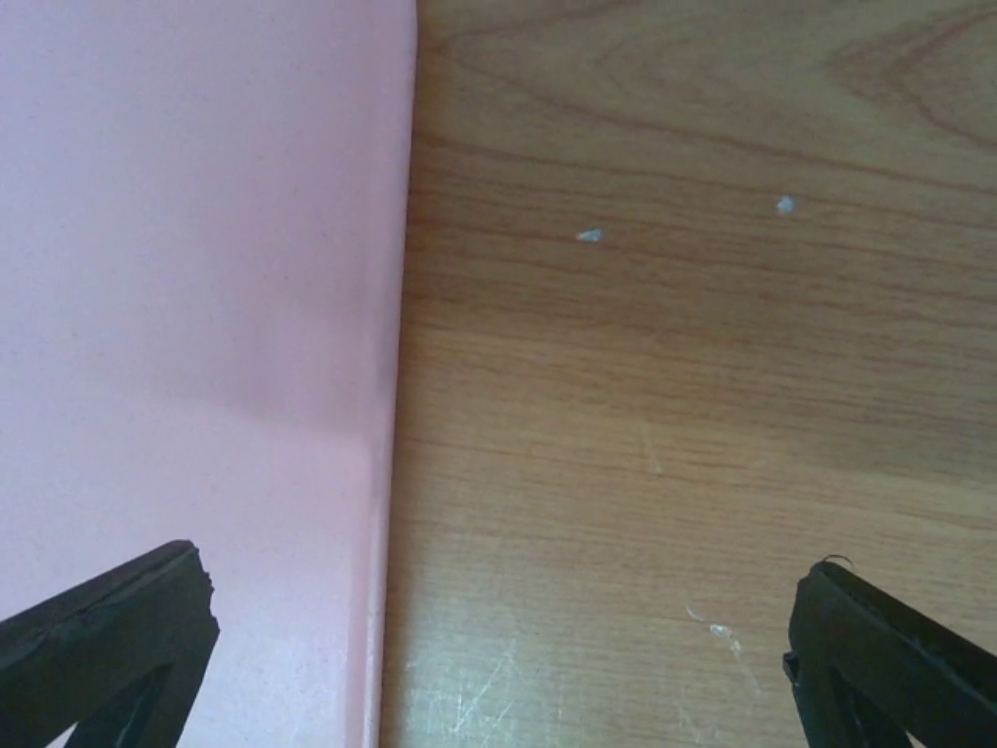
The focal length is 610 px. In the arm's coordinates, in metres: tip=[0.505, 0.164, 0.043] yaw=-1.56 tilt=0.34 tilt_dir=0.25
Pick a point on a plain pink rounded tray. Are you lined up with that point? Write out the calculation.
Plain pink rounded tray: pixel (206, 164)
Going straight down, the gripper lands at: (518, 523)
Offset right in the picture ~ -0.061 m
Offset up in the picture ~ 0.071 m
Picture right, in the arm's axes = (cos(yaw), sin(yaw)) = (cos(-1.56), sin(-1.56)) = (0.011, -1.000)
Picture up, in the arm's axes = (-sin(yaw), cos(yaw)) = (1.000, 0.011)
Move = offset right * picture right + offset up * picture up = -0.061 * (0.011, -1.000) + 0.071 * (1.000, 0.011) = (0.070, 0.062) m
Target = tip + move = (0.505, 0.164) + (0.070, 0.062) = (0.575, 0.226) m
Distance to move = sqrt(0.070**2 + 0.062**2) = 0.094 m
Lined up (within 0.02 m)? 0.094 >= 0.02, so no
